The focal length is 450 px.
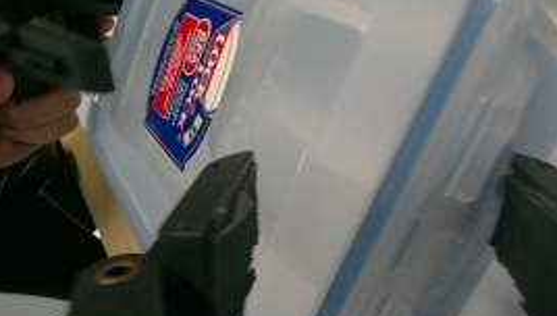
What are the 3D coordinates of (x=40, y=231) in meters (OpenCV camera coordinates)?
(-0.228, 0.072, 0.468)

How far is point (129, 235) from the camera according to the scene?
33.0cm

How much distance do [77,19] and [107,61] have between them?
91 mm

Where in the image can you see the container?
(333,67)

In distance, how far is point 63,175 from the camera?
45.7 centimetres

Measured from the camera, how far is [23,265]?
0.473m

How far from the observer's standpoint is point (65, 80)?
0.204 meters

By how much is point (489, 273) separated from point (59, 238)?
443 millimetres

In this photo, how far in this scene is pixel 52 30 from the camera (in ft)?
0.659

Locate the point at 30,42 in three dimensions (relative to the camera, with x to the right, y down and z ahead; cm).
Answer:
(-10.3, -4.9, 20.4)

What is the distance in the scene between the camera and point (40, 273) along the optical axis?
1.578 feet

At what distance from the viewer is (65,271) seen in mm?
492

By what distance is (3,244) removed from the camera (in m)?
0.455
